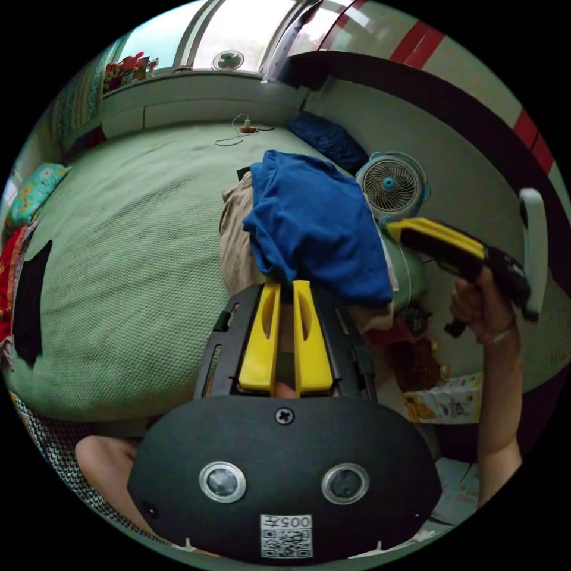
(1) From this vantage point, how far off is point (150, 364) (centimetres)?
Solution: 29.1 centimetres
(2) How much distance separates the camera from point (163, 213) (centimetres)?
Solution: 46.9 centimetres
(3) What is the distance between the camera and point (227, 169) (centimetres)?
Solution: 68.6 centimetres
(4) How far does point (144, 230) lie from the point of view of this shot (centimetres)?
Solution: 42.3 centimetres
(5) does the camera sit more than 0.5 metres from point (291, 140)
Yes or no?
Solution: Yes
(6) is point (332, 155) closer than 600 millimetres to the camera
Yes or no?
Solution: No
